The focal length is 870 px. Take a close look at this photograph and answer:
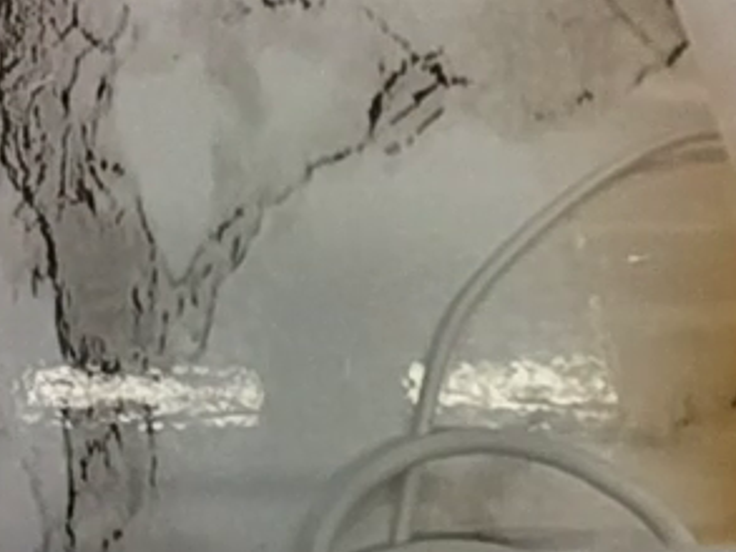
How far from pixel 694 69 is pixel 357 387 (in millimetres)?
59

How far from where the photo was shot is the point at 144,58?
0.335 feet

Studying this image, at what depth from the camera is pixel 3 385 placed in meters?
0.096

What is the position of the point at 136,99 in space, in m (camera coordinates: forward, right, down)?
(0.101, -0.028, -0.022)

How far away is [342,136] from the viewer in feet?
0.333

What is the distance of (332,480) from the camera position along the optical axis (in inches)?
3.78

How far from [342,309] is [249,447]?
0.019m

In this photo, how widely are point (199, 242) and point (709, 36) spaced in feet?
0.228

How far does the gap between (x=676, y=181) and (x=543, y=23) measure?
2.6 centimetres

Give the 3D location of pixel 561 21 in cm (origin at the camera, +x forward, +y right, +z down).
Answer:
(10.5, 2.4, -3.2)

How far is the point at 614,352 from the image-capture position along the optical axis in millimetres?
99

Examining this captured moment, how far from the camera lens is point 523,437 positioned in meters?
0.098

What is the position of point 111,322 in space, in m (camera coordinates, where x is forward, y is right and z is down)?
(0.098, -0.030, 0.005)

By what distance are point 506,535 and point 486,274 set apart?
3.0 centimetres

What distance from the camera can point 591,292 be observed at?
0.100m

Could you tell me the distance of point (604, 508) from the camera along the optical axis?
0.097m

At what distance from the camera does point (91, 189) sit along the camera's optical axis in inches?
3.92
